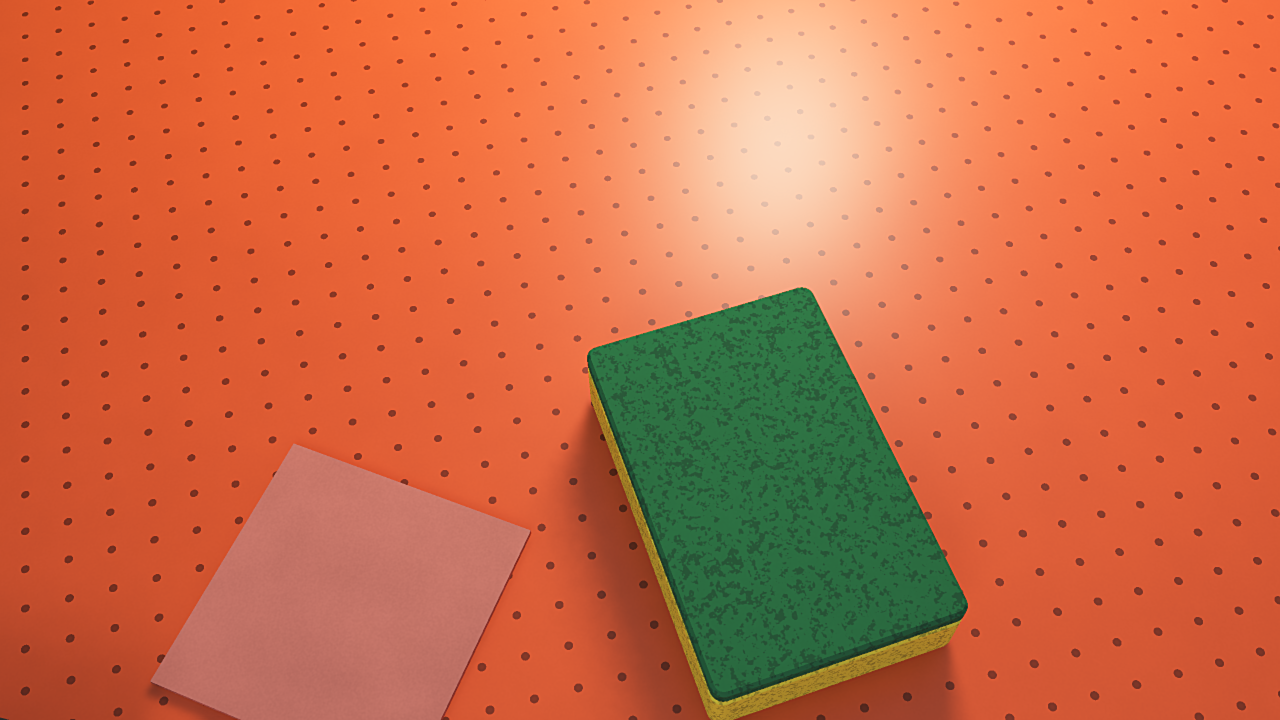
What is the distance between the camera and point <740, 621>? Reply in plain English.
It's roughly 334 millimeters from the lens.
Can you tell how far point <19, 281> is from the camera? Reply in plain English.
I'd estimate 426 millimeters.
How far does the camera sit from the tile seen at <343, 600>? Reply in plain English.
Approximately 364 millimeters.
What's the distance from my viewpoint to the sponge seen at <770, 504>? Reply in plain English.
It's about 351 millimeters away.
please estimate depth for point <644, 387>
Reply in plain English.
Estimated at 371 millimeters.
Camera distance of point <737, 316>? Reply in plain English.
The depth is 383 millimeters.
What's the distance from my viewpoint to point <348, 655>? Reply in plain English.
Maybe 355 millimeters.
